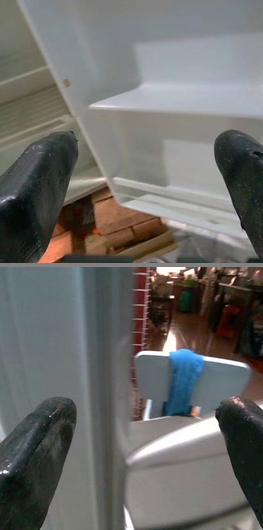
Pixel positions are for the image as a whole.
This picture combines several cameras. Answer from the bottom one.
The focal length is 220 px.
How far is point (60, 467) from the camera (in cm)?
8.5
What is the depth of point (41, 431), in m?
0.068
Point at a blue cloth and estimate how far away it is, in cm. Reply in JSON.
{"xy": [183, 379], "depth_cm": 74.9}
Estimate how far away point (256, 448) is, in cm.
7.3
